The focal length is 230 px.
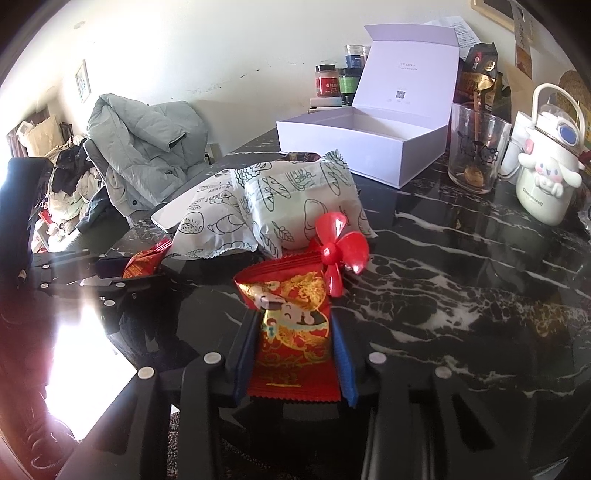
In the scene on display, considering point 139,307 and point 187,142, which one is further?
point 187,142

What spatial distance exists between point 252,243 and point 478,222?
0.759 ft

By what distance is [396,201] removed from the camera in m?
0.22

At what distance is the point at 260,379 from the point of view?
0.10 meters

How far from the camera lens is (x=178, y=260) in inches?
7.78

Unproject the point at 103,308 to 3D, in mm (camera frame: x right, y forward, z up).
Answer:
(-104, 90, -29)

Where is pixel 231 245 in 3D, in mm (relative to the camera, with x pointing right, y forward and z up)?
(-45, 161, 7)

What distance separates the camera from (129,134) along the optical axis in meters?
0.57

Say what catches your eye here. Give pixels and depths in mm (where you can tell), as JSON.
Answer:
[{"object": "glass mug", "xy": [477, 155]}, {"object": "white printed bread bag", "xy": [273, 207], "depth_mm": 154}, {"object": "red toy propeller", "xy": [340, 255], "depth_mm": 137}, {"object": "white cartoon bottle", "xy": [543, 181]}, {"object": "open white box", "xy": [362, 144], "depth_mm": 241}]

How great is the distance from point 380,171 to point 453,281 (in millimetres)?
161

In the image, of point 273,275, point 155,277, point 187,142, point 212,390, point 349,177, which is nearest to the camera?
point 212,390

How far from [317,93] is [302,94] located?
0.299 ft

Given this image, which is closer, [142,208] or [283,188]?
[283,188]

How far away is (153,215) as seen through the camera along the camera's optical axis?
10.29 inches

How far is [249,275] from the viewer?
0.13 meters

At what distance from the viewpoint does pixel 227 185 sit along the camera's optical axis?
0.18m

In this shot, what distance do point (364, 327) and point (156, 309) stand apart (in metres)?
0.16

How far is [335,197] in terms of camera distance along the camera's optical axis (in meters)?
0.16
